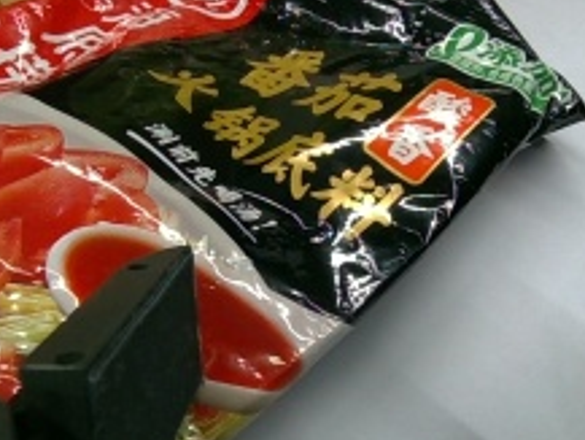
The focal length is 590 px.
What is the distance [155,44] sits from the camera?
0.555 ft

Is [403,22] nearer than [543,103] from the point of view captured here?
No

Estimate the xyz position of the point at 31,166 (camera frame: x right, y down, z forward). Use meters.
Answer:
(-0.052, -0.011, 0.125)

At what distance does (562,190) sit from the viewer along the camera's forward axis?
0.545ft

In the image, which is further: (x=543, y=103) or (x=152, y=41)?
(x=152, y=41)

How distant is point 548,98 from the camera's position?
148 millimetres

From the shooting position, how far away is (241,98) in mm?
160

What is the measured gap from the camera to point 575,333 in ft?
0.444

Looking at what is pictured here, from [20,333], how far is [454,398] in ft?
0.287

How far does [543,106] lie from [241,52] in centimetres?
8.7

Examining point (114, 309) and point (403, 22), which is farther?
point (403, 22)

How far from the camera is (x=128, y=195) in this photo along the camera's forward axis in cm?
12.3

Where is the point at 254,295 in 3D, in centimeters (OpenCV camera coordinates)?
(-0.7, 1.4, 11.2)

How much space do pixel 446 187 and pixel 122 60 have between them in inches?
3.59

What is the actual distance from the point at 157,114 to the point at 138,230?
0.129 feet

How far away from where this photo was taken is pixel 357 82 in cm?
15.6

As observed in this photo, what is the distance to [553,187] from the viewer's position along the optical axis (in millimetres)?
167

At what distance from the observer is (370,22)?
0.173 m

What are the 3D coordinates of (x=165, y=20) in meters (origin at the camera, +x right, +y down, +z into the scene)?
(-0.037, -0.060, 0.182)

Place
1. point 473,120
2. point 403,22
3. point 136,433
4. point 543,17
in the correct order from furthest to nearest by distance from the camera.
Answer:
point 543,17, point 403,22, point 473,120, point 136,433

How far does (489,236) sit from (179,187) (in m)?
0.083

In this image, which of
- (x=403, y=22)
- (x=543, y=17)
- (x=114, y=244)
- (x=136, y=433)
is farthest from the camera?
(x=543, y=17)

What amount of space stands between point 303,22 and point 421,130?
0.211 ft
